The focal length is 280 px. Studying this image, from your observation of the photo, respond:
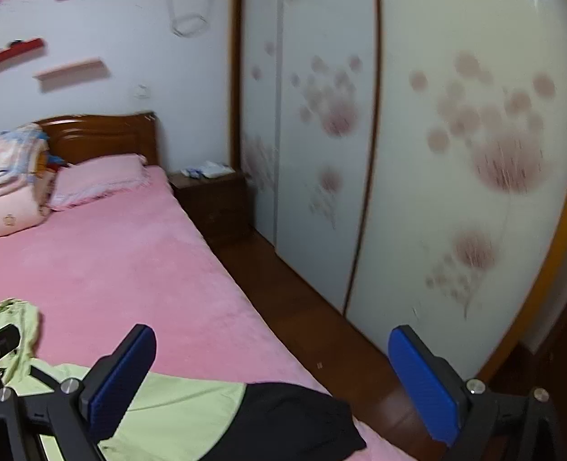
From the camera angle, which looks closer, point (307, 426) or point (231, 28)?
point (307, 426)

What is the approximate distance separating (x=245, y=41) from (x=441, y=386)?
210.3 centimetres

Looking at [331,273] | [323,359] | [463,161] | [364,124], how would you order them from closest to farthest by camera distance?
[463,161]
[364,124]
[323,359]
[331,273]

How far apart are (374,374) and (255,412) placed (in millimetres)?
836

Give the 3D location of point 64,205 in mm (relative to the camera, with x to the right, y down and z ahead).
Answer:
(-1178, -154, 1152)

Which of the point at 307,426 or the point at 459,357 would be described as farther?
the point at 459,357

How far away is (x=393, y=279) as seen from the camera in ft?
3.238

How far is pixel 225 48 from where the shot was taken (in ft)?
5.584

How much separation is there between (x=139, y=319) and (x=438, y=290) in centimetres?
88.8

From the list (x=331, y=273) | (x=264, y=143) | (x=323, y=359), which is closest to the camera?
(x=323, y=359)

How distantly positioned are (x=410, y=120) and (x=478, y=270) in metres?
0.509

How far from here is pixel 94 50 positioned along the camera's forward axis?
4.030 ft

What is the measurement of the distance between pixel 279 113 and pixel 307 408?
1430mm

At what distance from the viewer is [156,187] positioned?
137.1 centimetres

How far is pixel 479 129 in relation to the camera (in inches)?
22.61

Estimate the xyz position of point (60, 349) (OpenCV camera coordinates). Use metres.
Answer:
(-0.485, 0.254, 0.415)

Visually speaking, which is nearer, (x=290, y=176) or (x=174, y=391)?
(x=174, y=391)

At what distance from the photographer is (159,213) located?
1.090 metres

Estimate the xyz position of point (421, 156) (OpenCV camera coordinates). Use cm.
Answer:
(43.5, -23.5, 77.5)

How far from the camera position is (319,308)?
1374mm

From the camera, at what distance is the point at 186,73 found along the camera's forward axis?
1649mm

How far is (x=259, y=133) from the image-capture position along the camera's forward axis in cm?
173.3

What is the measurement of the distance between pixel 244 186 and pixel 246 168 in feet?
0.933
